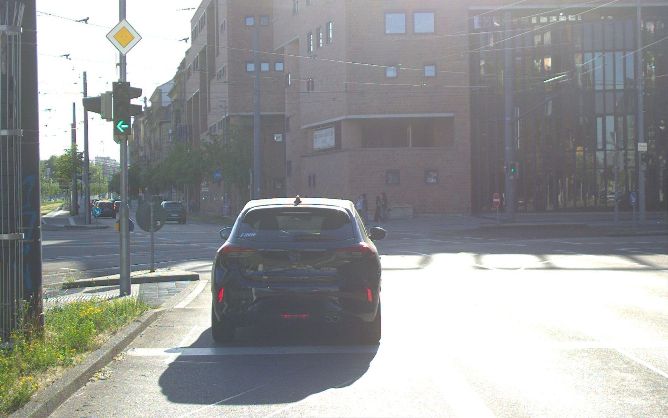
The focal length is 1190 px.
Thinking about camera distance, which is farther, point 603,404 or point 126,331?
point 126,331

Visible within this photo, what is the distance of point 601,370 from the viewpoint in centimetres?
1031

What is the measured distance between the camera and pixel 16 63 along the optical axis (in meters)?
10.6

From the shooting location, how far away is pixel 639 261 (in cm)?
2643

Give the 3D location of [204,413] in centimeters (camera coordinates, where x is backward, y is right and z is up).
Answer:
(-822, -88, -143)

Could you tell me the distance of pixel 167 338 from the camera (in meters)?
12.3

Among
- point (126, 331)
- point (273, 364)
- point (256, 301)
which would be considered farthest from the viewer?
point (126, 331)

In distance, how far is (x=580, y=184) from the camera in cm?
7219

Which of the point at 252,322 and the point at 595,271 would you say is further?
the point at 595,271

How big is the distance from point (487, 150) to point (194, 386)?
66.3 metres

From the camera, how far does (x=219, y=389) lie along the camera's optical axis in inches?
363

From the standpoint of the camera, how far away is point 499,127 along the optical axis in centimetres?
7475

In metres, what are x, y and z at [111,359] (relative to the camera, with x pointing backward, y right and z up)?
(-10.24, -1.89, -1.32)

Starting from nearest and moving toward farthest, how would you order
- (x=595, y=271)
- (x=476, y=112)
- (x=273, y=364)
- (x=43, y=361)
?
(x=43, y=361) → (x=273, y=364) → (x=595, y=271) → (x=476, y=112)

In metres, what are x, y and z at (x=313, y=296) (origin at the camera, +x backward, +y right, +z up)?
(-11.15, -0.17, -0.85)

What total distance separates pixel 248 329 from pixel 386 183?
6317 cm

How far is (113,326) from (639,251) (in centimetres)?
2088

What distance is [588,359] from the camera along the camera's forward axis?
11035 mm

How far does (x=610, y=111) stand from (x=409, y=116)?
40.4ft

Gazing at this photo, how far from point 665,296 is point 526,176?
162ft

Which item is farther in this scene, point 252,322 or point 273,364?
point 252,322

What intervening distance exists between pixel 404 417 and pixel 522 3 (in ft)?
225

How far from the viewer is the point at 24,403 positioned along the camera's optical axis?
7.87 metres
